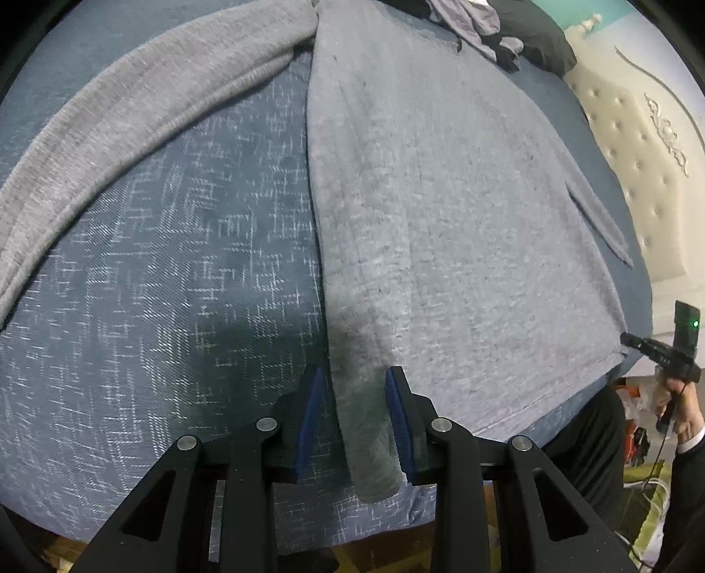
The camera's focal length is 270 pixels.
**From where this photo was taken, how far away is the surface at (314, 319)?**
About 5.9 inches.

**Answer this for the image: the surface at (183, 283) closer to the camera than the surface at (247, 85)?**
yes

**What's the camera depth reading for the surface at (172, 190)?**
Maybe 5.0 inches.

